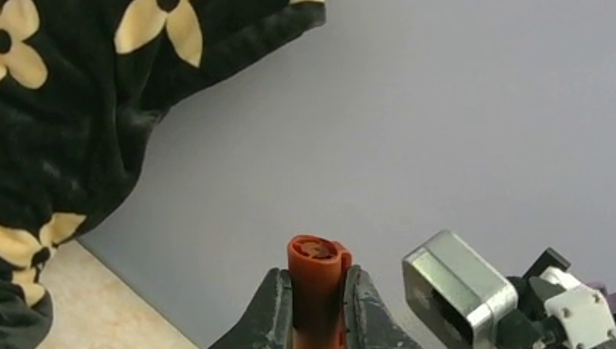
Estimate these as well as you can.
> Depth to point (350, 318), please.
approximately 5 inches
> Not the pixel distance, the real one: how far is point (325, 232) from point (578, 48)?
approximately 15 inches
> Calculate the distance from point (157, 292) to point (429, 184).
approximately 16 inches
> How far is point (429, 184) from where the picture was taken?
approximately 32 inches
> How far away from the viewer does point (325, 232) sit?
approximately 33 inches
